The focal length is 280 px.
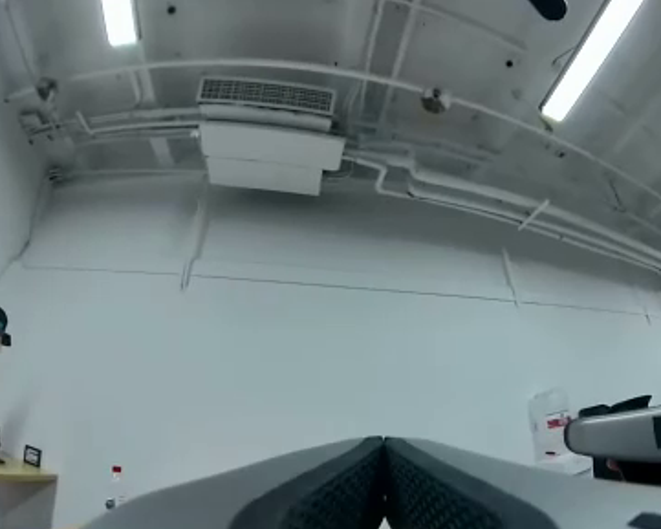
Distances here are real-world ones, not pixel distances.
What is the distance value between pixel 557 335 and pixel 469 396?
120.5 cm

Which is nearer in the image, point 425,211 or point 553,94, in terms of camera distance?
point 553,94

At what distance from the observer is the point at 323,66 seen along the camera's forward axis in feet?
5.199

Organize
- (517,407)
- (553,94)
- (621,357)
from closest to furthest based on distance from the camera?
(553,94), (517,407), (621,357)

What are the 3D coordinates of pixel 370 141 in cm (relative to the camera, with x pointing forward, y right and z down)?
(205.8, 28.5, -94.9)

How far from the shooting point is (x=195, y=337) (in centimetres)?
171.8

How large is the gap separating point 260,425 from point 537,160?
3.750m

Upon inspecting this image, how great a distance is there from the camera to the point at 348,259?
2.198 metres

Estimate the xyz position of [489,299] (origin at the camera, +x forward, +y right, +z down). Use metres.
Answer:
(2.102, 1.358, 0.277)

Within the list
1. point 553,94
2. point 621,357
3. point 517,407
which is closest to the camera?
point 553,94

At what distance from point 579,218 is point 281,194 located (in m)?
2.815

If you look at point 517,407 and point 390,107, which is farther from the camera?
point 390,107

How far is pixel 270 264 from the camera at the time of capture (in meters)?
2.104

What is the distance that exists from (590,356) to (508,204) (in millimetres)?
1721

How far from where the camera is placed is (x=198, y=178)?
8.089 ft

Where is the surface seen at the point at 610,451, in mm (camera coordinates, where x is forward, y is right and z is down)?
(87, 159, 106)

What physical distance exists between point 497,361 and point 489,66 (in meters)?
2.520

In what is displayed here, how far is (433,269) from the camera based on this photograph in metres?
2.218

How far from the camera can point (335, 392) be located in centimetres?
159.4

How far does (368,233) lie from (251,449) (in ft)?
6.018

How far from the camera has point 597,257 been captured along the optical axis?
2.703 meters

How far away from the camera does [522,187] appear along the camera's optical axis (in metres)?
2.433

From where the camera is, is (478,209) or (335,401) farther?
(478,209)
